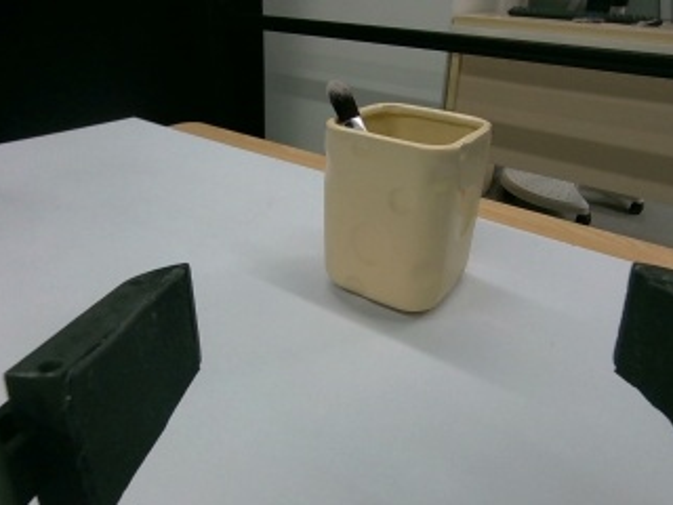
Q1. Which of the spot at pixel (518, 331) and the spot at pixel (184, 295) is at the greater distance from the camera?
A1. The spot at pixel (518, 331), it's more distant.

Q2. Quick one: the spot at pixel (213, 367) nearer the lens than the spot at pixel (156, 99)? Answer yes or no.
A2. yes

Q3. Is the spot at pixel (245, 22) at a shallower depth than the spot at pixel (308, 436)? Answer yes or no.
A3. no

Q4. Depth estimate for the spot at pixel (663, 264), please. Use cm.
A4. I'd estimate 37.2 cm.

